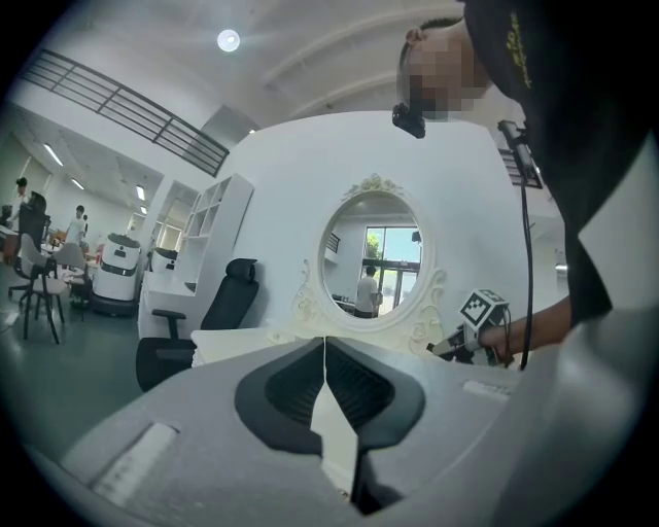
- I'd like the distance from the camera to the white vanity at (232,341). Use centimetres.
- Approximately 53.4 centimetres.
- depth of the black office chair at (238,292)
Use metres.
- Roughly 0.923 metres from the viewpoint.
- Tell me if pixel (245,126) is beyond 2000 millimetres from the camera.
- yep
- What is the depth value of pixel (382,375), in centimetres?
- Somewhere near 5.8 centimetres.
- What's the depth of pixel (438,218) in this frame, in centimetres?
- I'd estimate 56.5 centimetres.
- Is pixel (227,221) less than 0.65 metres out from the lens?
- nope
